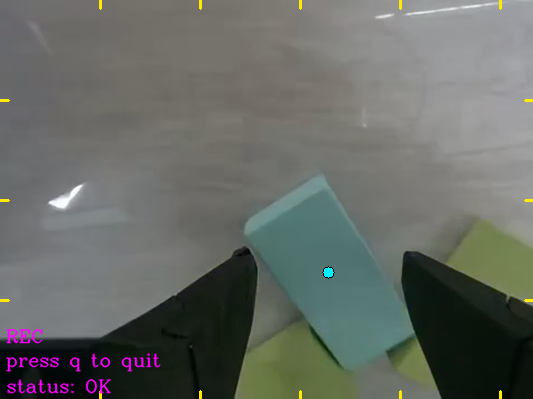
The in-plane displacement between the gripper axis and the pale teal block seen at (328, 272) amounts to 1 mm to the left and 2 mm down.
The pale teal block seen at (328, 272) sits 109 mm from the camera.
